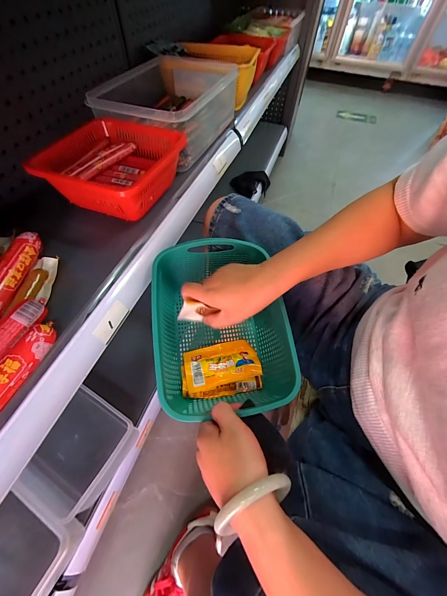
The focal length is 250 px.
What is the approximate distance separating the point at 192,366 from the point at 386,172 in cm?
183.4

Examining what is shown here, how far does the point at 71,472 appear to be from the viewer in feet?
1.543

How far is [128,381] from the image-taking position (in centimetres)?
56.4

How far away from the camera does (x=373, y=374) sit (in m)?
0.284

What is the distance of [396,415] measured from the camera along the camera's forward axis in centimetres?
24.6

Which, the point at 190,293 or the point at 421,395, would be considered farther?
the point at 190,293

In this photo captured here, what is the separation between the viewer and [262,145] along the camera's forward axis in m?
1.319

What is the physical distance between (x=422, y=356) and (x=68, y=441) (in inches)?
23.90

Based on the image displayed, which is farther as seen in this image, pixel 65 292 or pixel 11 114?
pixel 11 114

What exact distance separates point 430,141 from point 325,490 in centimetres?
241.1

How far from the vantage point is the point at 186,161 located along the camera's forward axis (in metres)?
0.493

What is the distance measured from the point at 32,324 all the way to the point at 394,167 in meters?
2.033

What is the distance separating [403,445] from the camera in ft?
0.793

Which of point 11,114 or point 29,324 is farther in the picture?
point 11,114

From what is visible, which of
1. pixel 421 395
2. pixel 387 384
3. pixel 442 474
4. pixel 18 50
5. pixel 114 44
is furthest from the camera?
pixel 114 44

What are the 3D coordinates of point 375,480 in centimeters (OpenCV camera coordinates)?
(17.7, 21.4, 29.2)

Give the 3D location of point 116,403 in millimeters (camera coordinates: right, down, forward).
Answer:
(-225, 223, 525)

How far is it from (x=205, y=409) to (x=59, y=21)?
0.665 meters

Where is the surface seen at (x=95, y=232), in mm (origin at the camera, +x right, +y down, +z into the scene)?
(-203, -104, 394)

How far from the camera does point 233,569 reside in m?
0.271

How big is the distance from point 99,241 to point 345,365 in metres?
0.414

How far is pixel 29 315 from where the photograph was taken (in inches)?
11.04

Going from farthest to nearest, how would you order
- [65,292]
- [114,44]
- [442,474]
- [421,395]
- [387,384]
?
[114,44] → [65,292] → [387,384] → [421,395] → [442,474]
